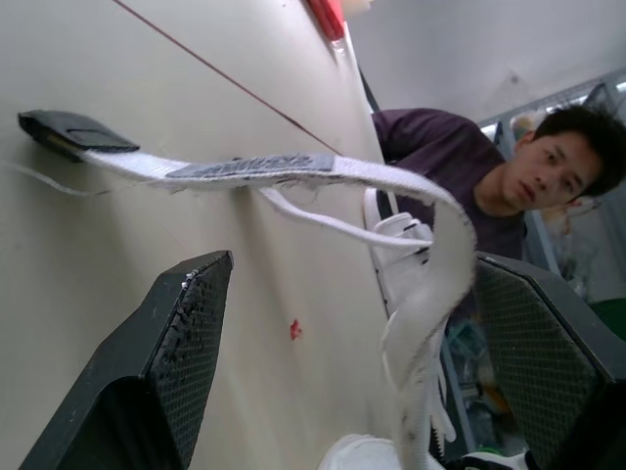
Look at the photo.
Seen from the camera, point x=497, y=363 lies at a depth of 9cm.
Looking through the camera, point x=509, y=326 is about 8cm away.
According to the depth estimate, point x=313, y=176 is 9cm from the camera.
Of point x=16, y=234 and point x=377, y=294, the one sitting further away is point x=377, y=294.
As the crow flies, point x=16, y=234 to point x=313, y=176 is 7cm.
